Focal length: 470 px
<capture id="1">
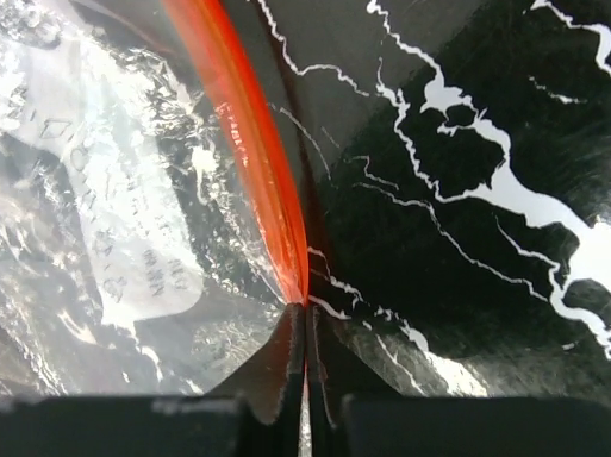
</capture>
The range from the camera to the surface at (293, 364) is 0.094 meters.
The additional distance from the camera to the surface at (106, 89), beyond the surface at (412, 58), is 0.047 meters.
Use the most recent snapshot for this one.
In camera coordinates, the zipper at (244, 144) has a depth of 0.151 meters.
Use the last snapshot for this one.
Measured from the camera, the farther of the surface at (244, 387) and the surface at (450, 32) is the surface at (450, 32).
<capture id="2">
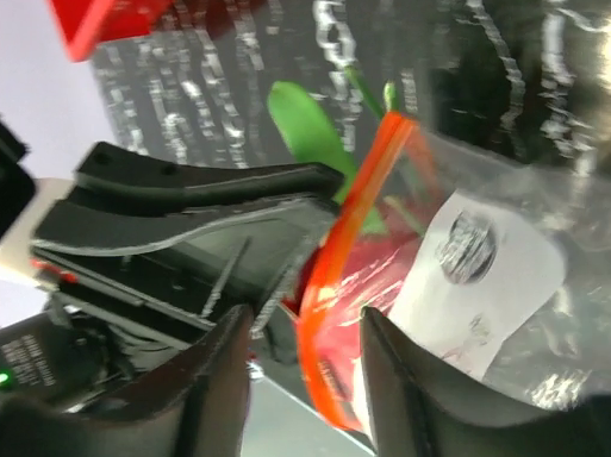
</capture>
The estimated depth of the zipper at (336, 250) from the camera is 0.181 meters.
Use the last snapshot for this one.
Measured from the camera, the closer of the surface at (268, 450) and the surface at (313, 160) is the surface at (313, 160).
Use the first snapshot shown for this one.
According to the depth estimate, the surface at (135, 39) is 0.159 meters from the camera.
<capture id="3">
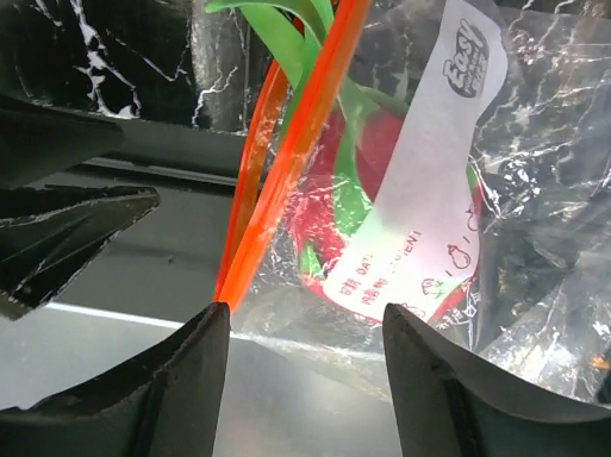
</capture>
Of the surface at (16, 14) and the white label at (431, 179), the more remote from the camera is the surface at (16, 14).
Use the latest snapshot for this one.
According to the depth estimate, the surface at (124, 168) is 0.288 meters from the camera.
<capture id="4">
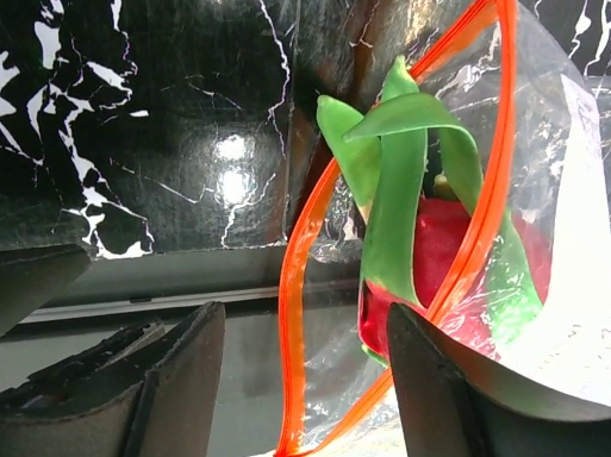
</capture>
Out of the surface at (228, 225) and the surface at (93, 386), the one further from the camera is the surface at (228, 225).
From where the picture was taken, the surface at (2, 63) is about 0.159 meters away.
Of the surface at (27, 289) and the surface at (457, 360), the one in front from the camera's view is the surface at (457, 360).
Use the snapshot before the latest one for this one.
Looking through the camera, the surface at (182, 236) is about 0.307 meters away.
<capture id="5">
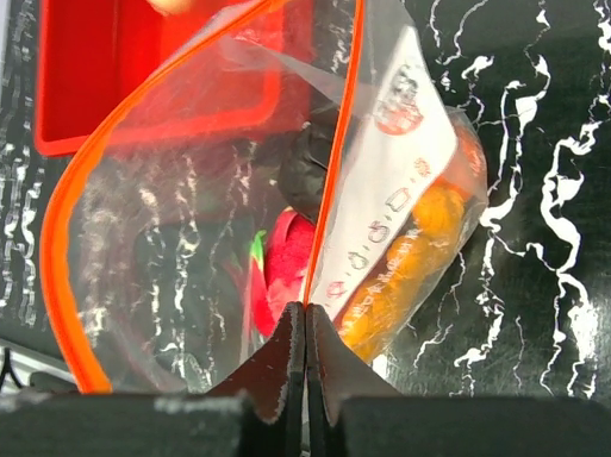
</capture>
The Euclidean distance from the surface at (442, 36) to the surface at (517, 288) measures 0.195 meters.
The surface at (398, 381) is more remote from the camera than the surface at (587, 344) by 0.058 meters.
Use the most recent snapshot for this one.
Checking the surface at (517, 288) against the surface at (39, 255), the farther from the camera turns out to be the surface at (39, 255).
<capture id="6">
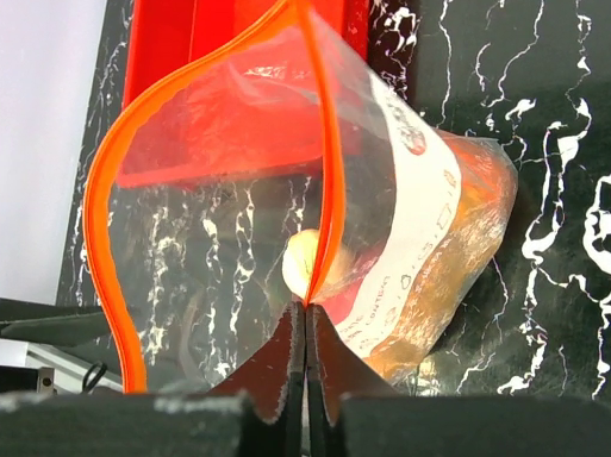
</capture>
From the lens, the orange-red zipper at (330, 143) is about 0.136 meters away.
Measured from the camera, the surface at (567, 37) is 0.351 meters away.
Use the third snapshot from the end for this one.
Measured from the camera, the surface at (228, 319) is 0.238 meters away.
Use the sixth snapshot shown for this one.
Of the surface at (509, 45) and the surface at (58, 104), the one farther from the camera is the surface at (58, 104).
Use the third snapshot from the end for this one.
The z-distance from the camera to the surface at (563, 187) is 0.154 meters.
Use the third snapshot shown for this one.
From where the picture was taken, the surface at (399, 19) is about 0.222 meters away.
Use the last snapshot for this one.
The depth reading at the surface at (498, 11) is 0.386 meters.
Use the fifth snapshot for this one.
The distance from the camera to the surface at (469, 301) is 0.329 meters.
